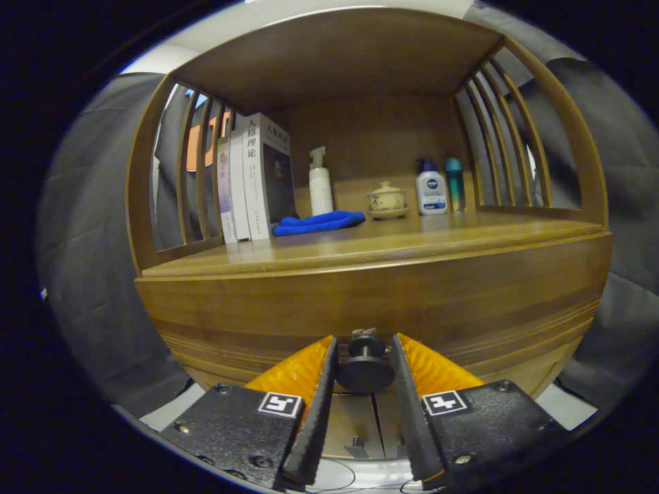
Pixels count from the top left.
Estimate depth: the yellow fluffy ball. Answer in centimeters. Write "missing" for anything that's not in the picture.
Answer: missing
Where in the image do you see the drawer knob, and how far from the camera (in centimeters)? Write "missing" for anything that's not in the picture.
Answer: (364, 368), 11.2 cm
